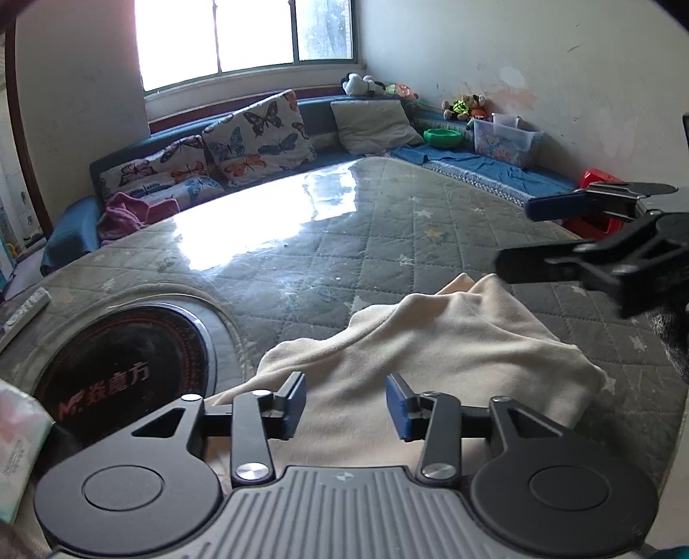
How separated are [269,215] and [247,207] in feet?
0.19

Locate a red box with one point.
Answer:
(597, 176)

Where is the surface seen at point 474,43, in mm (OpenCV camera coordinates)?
(854, -1726, 1476)

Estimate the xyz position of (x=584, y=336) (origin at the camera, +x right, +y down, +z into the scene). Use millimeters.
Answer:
(223, 32, 238)

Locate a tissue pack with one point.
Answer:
(17, 434)

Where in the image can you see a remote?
(26, 310)

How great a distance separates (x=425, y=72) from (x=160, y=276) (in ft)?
8.15

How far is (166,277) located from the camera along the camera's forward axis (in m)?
0.33

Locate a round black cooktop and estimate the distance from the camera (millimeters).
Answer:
[125,357], 242 millimeters

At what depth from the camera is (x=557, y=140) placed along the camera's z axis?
1420mm

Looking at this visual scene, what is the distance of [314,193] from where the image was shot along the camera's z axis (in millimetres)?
497

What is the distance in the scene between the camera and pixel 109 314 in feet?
0.95

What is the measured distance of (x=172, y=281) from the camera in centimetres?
32.6

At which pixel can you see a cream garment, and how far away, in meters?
(431,344), 0.212 meters

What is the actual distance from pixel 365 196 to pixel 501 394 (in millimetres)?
382

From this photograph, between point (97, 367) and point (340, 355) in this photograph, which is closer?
point (340, 355)

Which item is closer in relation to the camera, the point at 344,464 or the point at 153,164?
the point at 344,464

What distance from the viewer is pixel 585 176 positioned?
1182 millimetres

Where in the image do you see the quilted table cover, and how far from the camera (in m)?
[345, 241], 0.371 m

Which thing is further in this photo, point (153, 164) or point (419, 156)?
point (419, 156)

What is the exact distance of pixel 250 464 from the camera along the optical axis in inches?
2.46

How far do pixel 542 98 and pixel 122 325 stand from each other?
7.081ft

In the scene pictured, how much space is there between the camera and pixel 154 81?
64.80 inches
